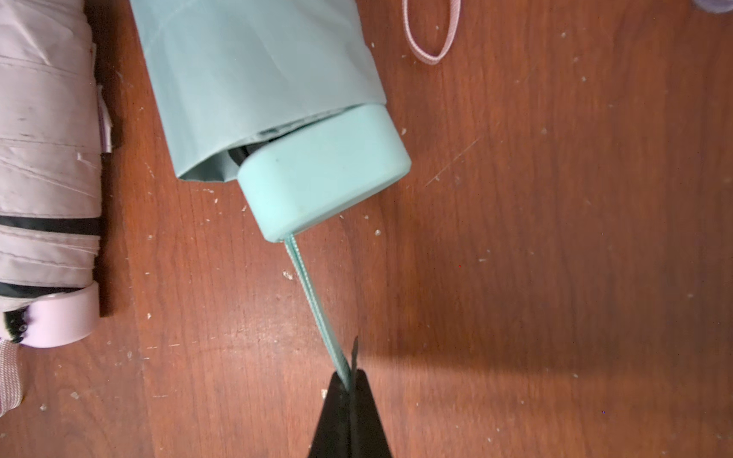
* **viewer distance to the spot at (156, 450) (cm):** 15.2
* **distance from the spot at (33, 146) to the spot at (156, 450) (cm):** 15.1
* **the spot at (210, 279) z-depth (cm):** 13.9
* **depth at the spot at (470, 402) (cm):** 12.9
* **range the spot at (210, 279) to the spot at (93, 118) (cm):** 8.6
* **the spot at (33, 146) distance to camera (cm):** 10.7
